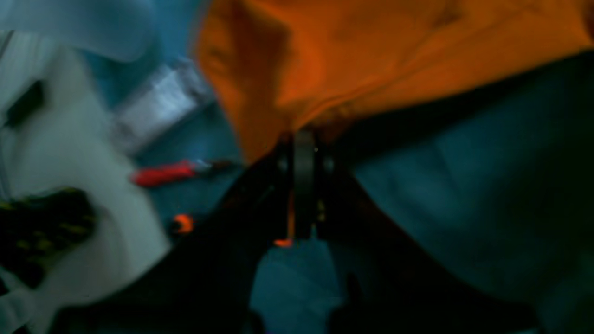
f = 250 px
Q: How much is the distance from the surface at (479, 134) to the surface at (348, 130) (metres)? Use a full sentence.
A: The surface at (348, 130) lies at a distance from the surface at (479, 134) of about 0.097 m.
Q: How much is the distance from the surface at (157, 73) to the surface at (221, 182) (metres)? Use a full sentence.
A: The surface at (221, 182) lies at a distance from the surface at (157, 73) of about 0.133 m.
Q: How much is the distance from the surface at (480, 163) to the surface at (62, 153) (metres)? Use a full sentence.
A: The surface at (62, 153) lies at a distance from the surface at (480, 163) of about 0.469 m.
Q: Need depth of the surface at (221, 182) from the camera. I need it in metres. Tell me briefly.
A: The surface at (221, 182) sits 0.261 m from the camera.
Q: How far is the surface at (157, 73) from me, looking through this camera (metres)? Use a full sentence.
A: Judging by eye, the surface at (157, 73) is 0.264 m from the camera.
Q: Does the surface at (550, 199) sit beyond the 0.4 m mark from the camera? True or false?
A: false
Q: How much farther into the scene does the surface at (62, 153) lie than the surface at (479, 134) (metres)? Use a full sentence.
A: Relative to the surface at (479, 134), the surface at (62, 153) is further back by 0.141 m.
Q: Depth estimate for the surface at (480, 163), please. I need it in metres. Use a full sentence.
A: From the lens, the surface at (480, 163) is about 0.188 m away.
